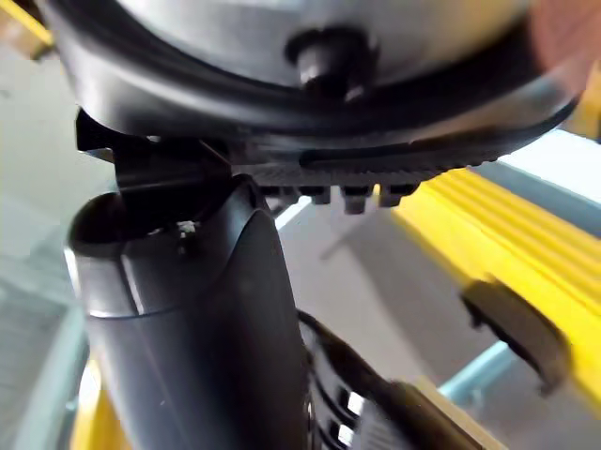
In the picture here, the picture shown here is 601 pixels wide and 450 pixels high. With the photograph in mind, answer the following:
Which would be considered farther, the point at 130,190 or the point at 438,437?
the point at 438,437

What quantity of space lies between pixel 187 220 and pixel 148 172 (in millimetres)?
14

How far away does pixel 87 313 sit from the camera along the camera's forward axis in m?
0.064

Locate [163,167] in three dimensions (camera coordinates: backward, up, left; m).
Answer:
(-0.064, 0.014, 0.032)

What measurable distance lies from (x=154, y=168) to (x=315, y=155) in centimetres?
3.7

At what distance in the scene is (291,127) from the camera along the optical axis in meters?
0.059

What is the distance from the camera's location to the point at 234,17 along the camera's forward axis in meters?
0.047

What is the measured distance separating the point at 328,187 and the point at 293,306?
0.131ft

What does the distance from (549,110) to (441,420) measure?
0.103m

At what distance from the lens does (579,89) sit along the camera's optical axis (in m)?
0.060

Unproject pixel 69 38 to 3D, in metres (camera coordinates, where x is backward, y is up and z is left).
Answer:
(-0.047, 0.032, 0.039)

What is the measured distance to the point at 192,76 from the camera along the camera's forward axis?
54 millimetres

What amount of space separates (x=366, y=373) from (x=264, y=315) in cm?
9.4

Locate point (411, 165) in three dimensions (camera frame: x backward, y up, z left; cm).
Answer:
(-7.6, 1.7, -2.8)

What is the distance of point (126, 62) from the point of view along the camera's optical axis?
0.052 m

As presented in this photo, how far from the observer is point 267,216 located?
7.5 centimetres

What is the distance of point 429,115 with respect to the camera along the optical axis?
58mm

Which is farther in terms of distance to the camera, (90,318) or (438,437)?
(438,437)

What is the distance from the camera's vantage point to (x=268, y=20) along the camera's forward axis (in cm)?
4.6

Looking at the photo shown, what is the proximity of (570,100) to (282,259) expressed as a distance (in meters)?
0.078
